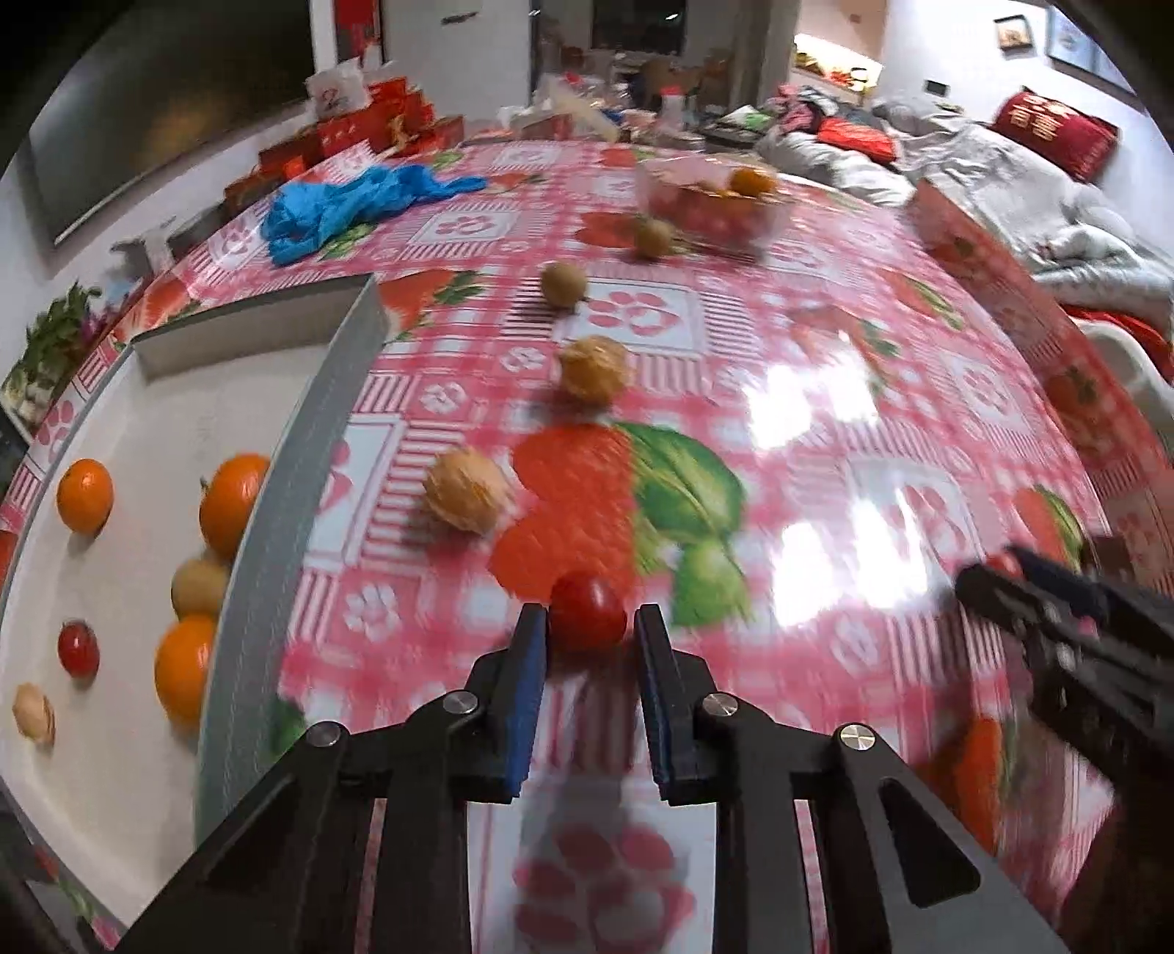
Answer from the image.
How far off is the tray @ column 234, row 359 from whoever took this picture, in inches? No need to be exact. 8in
1.3in wide hole, the cherry tomato @ column 588, row 617 pass or not
Yes or no? yes
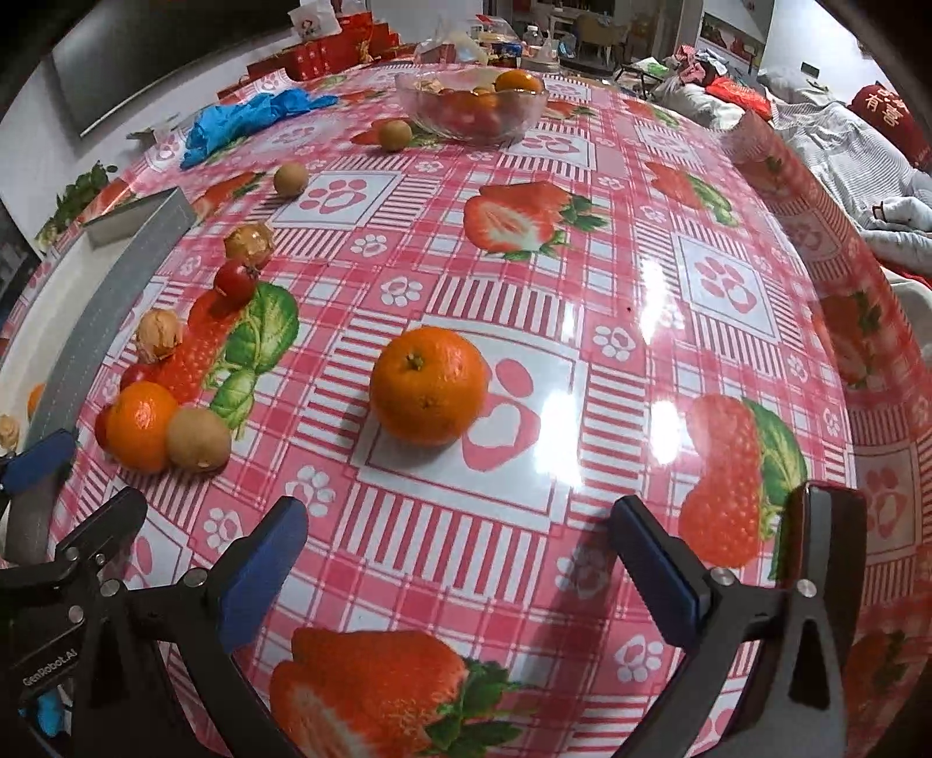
How far off is the orange @ column 429, row 382 from whoever took this picture, in inches? No need to be exact. 4in
0.6in wide hole, the orange @ column 429, row 382 pass or not
Yes or no? no
